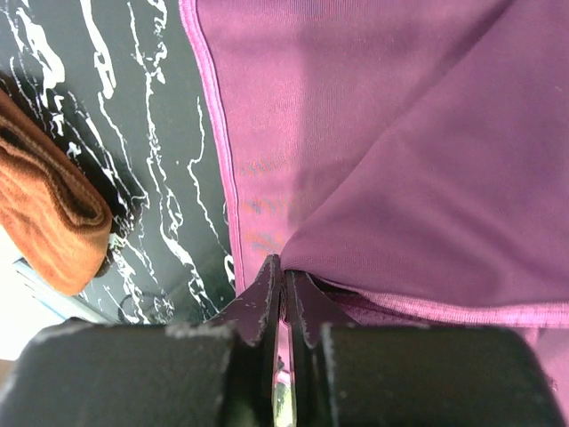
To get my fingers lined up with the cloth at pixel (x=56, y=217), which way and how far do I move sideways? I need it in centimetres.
Left 16.4cm
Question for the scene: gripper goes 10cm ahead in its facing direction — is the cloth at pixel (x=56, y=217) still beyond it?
No
